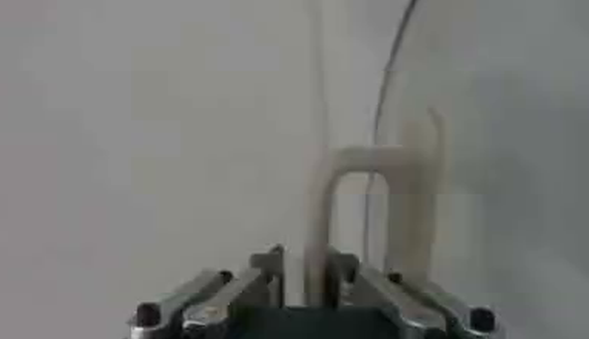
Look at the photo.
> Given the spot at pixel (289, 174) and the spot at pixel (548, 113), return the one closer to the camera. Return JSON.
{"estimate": "spot at pixel (548, 113)"}
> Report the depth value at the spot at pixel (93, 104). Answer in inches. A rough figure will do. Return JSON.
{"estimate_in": 21}
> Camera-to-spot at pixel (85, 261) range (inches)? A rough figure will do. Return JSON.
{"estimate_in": 23}
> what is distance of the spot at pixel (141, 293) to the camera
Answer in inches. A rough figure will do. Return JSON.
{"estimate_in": 23}
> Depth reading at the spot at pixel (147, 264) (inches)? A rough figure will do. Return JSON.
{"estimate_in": 23}
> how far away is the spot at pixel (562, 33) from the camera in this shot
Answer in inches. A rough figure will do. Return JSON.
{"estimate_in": 8}
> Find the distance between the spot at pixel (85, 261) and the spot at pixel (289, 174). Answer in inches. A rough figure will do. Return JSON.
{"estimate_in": 10}
